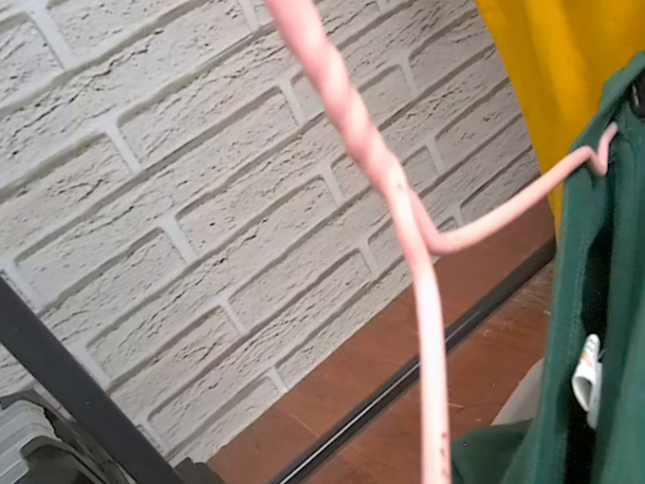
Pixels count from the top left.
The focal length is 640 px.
Could you tell me how far apart the spot at pixel x=568, y=179 and the spot at pixel x=219, y=67 really are?
A. 902 mm
B. 484 mm
=> B. 484 mm
How far away does the spot at pixel x=580, y=194 sit from the point where this was shot?
A. 246 mm
B. 82 mm
C. 142 mm
=> A. 246 mm
From where this photo was taken, how far away is the spot at pixel x=152, y=111?
A. 339 mm
B. 1264 mm
C. 2440 mm
D. 654 mm
=> D. 654 mm
Give me the depth of the spot at pixel x=568, y=179.
A. 122 mm
B. 511 mm
C. 59 mm
D. 250 mm
=> D. 250 mm
